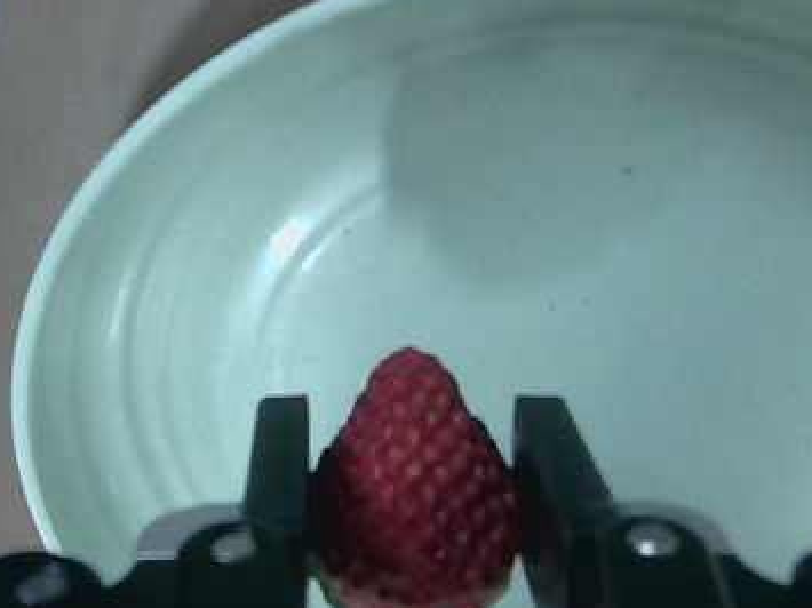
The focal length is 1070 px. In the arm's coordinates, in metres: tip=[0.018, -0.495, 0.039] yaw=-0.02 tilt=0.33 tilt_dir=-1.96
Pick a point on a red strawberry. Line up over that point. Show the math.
Red strawberry: at (415, 526)
Where the gripper would land: (415, 457)
Offset right in the picture ≈ 0.002 m
Offset up in the picture ≈ 0.009 m (measured parallel to the ground, though from here the point appears below the landing spot)
Picture right, in the arm's axes = (cos(yaw), sin(yaw)) = (cos(-0.02), sin(-0.02)) = (1.000, -0.020)
Picture up, in the arm's axes = (-sin(yaw), cos(yaw)) = (0.020, 1.000)
Move = offset right × picture right + offset up × picture up = 0.002 × (1.000, -0.020) + 0.009 × (0.020, 1.000) = (0.002, 0.009) m
Goal = tip + move = (0.018, -0.495) + (0.002, 0.009) = (0.020, -0.486) m
Distance to move = √(0.002² + 0.009²) = 0.009 m
Already lined up (within 0.02 m)? 0.009 < 0.02, so yes
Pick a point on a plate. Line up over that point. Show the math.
Plate: at (703, 190)
Where the gripper would land: (415, 457)
Offset right in the picture ≈ 0.043 m
Offset up in the picture ≈ 0.028 m
Picture right, in the arm's axes = (cos(yaw), sin(yaw)) = (cos(-0.02), sin(-0.02)) = (1.000, -0.020)
Picture up, in the arm's axes = (-sin(yaw), cos(yaw)) = (0.020, 1.000)
Move = offset right × picture right + offset up × picture up = 0.043 × (1.000, -0.020) + 0.028 × (0.020, 1.000) = (0.044, 0.027) m
Goal = tip + move = (0.018, -0.495) + (0.044, 0.027) = (0.062, -0.468) m
Distance to move = √(0.044² + 0.027²) = 0.052 m
Already lined up (within 0.02 m)? 0.052 ≥ 0.02, so no
